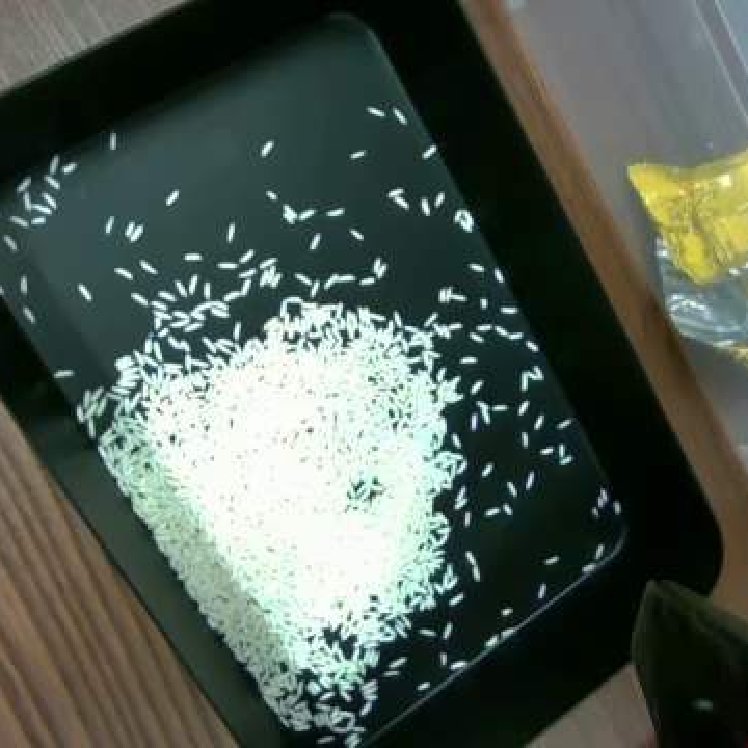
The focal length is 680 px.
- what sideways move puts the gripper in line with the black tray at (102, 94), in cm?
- Left by 6.7 centimeters
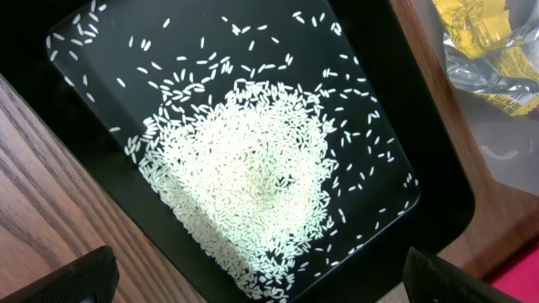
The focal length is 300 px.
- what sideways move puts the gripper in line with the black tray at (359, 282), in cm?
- Right by 7.3 centimeters
